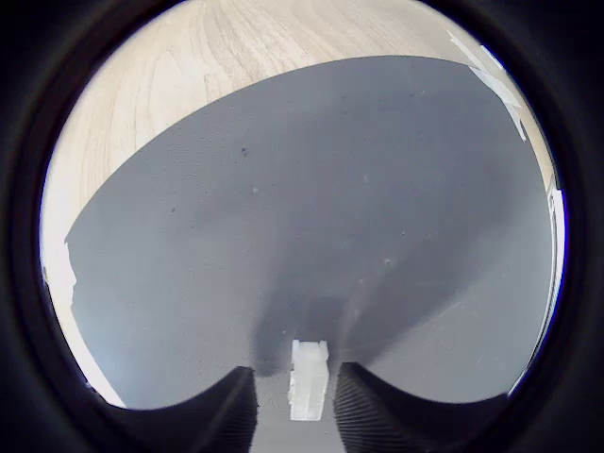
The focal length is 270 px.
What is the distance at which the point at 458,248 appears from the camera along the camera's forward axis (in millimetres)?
90

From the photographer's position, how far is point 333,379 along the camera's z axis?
8.9cm

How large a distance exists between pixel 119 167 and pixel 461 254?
158mm

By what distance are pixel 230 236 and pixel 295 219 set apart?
23 millimetres

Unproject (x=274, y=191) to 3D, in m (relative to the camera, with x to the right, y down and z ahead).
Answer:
(-0.010, -0.014, 0.089)

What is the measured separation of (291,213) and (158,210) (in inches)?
2.07

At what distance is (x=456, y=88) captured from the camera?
0.092 meters

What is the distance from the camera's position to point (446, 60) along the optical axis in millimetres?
92

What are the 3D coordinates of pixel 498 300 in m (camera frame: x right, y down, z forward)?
(0.101, 0.035, 0.090)

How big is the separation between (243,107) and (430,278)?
9.8cm

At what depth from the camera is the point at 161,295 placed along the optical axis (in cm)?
8.8

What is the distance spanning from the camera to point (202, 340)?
0.288 feet

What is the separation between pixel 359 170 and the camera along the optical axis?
90 millimetres

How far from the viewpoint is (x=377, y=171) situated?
90 mm

